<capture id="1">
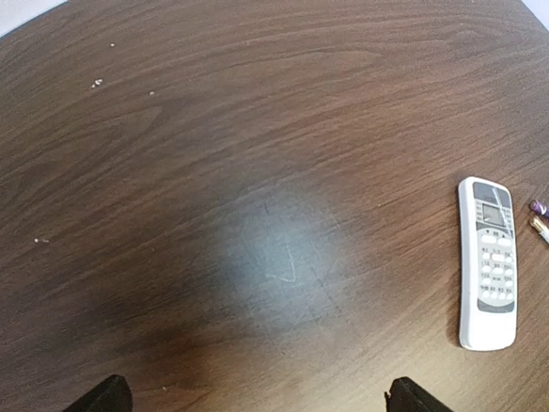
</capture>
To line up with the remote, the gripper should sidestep right.
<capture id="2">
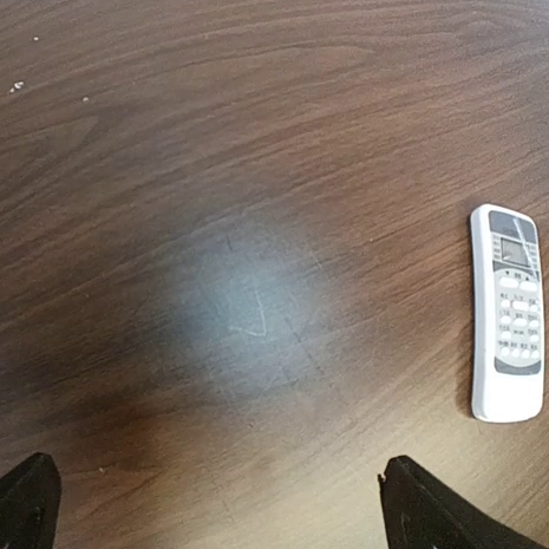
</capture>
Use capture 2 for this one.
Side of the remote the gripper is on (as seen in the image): left
